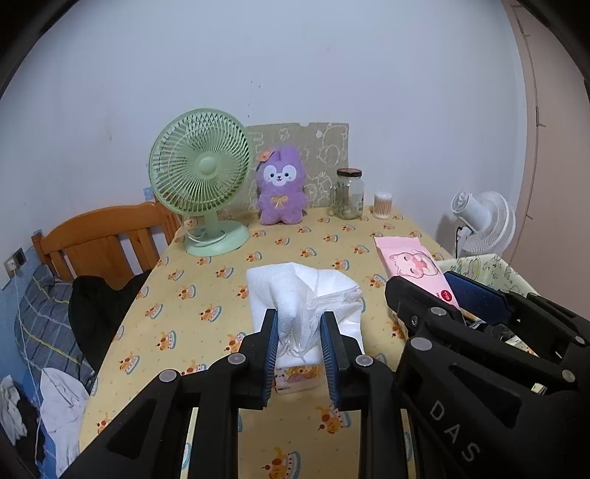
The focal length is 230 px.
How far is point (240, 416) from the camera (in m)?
0.202
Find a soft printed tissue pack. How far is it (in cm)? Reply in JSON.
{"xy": [404, 257], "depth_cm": 14.0}
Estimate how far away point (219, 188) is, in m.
0.414
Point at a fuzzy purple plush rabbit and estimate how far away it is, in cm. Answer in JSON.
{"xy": [281, 173], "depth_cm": 58.6}
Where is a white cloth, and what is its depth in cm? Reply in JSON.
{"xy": [299, 292], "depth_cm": 13.5}
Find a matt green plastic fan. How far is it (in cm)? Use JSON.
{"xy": [201, 155], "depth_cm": 35.6}
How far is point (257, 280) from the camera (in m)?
0.150
